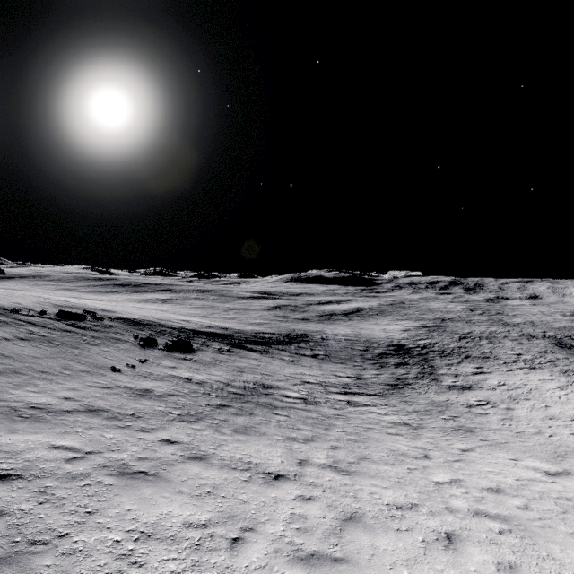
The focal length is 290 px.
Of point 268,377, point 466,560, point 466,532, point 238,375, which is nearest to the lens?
point 466,560

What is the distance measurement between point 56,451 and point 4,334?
12271mm

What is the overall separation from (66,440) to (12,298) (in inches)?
962

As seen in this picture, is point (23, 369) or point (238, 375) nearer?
point (23, 369)

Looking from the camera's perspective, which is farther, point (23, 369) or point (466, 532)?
point (23, 369)

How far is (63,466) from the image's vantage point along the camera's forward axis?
6.07 meters

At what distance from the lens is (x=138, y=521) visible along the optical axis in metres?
5.05

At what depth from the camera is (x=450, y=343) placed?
41094 mm

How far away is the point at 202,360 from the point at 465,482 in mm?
16998

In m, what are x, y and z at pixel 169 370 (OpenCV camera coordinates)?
(-6.86, 4.88, 16.69)

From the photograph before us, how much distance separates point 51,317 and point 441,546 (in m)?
25.5

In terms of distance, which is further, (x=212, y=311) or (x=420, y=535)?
(x=212, y=311)

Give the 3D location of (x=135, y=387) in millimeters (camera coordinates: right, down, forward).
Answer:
(-6623, 4422, 12578)

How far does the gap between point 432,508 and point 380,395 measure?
45.7ft

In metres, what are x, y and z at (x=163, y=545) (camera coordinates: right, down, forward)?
(-2.00, 4.20, 4.66)

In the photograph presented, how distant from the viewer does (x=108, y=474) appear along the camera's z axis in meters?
6.16

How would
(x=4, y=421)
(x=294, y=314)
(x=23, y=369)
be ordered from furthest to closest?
1. (x=294, y=314)
2. (x=23, y=369)
3. (x=4, y=421)

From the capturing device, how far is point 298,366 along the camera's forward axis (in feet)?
86.1

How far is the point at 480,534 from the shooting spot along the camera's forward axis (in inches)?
263

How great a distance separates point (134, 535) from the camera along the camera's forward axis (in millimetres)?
4723

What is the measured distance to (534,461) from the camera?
1229cm

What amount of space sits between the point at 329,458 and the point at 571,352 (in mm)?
45716

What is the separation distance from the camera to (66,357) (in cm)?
1406
